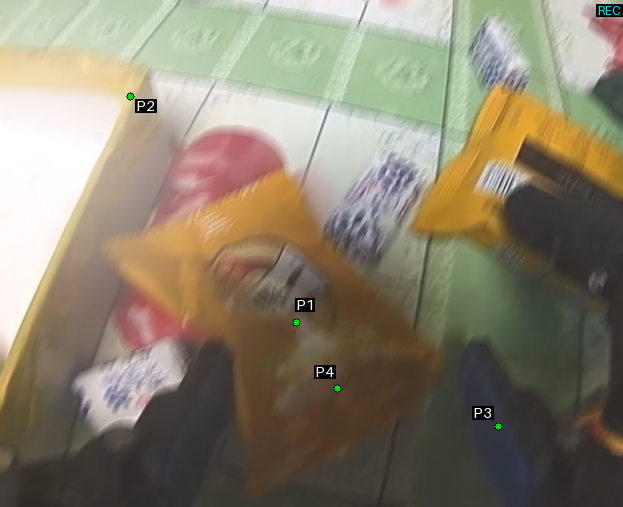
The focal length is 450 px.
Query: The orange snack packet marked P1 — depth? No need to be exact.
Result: 0.11 meters
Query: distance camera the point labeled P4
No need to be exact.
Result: 0.11 meters
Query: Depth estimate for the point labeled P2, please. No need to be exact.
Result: 0.11 meters
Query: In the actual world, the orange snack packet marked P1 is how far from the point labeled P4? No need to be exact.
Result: 0.02 meters
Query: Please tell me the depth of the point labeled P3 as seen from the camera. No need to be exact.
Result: 0.08 meters
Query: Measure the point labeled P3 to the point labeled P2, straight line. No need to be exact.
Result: 0.12 meters
